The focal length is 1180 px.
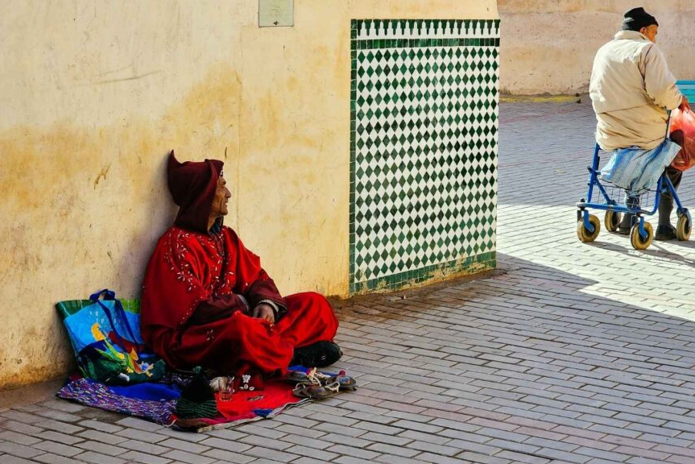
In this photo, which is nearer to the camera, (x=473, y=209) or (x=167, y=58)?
(x=167, y=58)

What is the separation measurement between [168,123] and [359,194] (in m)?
1.70

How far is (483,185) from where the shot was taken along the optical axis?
8.51 meters

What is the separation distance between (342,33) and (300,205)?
1109 millimetres

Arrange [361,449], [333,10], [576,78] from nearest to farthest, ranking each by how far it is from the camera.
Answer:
1. [361,449]
2. [333,10]
3. [576,78]

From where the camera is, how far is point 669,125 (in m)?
9.70

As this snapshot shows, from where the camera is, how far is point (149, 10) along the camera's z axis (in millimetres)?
6119

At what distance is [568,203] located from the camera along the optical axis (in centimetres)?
1121

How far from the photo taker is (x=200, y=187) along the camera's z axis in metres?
6.09

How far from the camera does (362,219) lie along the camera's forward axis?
25.1 feet

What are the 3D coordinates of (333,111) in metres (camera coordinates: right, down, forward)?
(-0.09, -0.75, 7.37)

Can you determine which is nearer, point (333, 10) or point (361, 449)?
point (361, 449)

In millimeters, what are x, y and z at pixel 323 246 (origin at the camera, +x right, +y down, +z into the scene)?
(-152, 89, 7412)

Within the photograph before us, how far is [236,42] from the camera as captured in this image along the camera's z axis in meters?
6.65

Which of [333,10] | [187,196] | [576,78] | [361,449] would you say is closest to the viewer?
[361,449]

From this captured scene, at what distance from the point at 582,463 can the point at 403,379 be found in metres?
1.34

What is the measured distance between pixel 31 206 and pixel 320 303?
5.31 ft

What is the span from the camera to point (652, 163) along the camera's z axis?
30.6 ft

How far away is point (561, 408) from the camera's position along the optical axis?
228 inches

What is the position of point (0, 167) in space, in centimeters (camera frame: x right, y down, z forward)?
(-164, -30, 554)

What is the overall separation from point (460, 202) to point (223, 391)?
10.3 ft

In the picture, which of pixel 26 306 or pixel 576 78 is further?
pixel 576 78

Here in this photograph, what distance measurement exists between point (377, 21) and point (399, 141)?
804 mm
